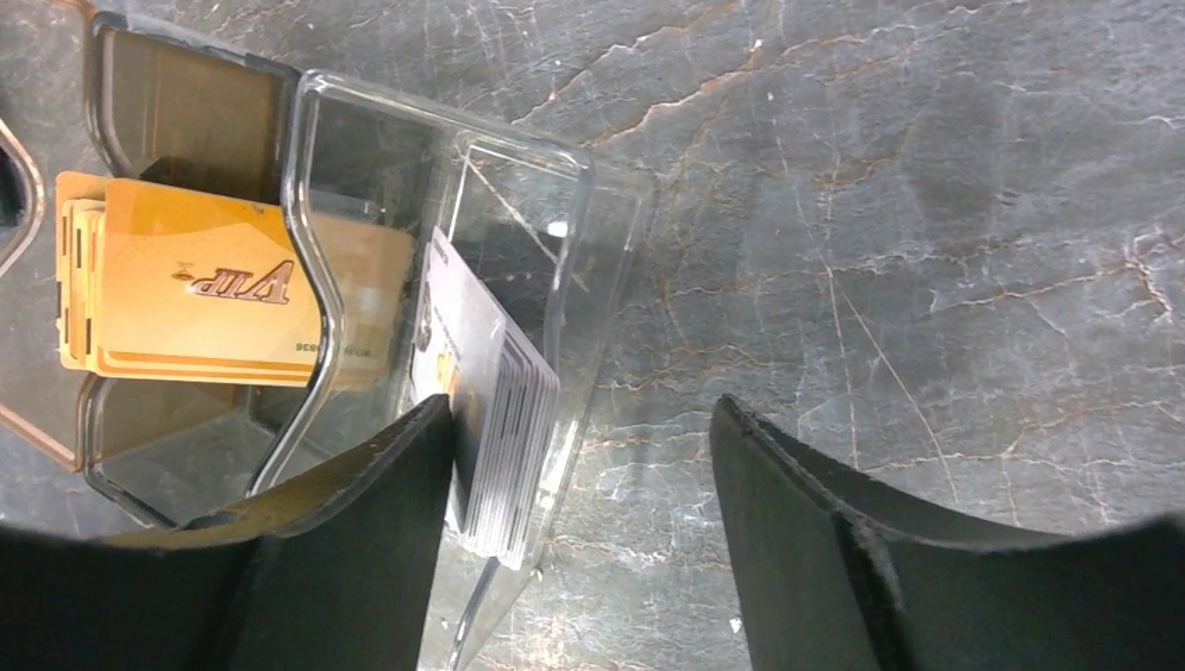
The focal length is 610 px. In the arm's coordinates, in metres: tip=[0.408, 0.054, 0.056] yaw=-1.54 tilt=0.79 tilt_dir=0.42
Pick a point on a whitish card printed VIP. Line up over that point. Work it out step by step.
Whitish card printed VIP: at (459, 315)
Where the gripper would land: (583, 405)
Offset right in the image ≈ -0.028 m
Offset up in the image ≈ 0.023 m
Image right, in the arm's axes = (cos(yaw), sin(yaw)) = (cos(-1.54), sin(-1.54)) = (0.031, -1.000)
Image up, in the arm's axes = (-sin(yaw), cos(yaw)) = (1.000, 0.031)
Move = offset right * image right + offset up * image up = -0.028 * (0.031, -1.000) + 0.023 * (1.000, 0.031) = (0.022, 0.029) m
New position = tip + move = (0.408, 0.054) + (0.022, 0.029) = (0.430, 0.083) m
Length of the move = sqrt(0.022^2 + 0.029^2) = 0.036 m
Lined up to begin with (within 0.02 m)? 0.036 >= 0.02, so no
